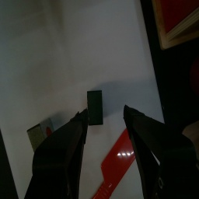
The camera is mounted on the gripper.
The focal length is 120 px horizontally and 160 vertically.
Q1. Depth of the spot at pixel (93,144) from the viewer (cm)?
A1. 21.0

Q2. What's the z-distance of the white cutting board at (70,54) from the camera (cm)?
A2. 20.2

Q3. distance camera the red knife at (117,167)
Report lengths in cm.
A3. 21.1

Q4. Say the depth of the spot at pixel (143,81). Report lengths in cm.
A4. 20.7

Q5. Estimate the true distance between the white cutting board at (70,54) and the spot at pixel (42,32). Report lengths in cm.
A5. 5.4

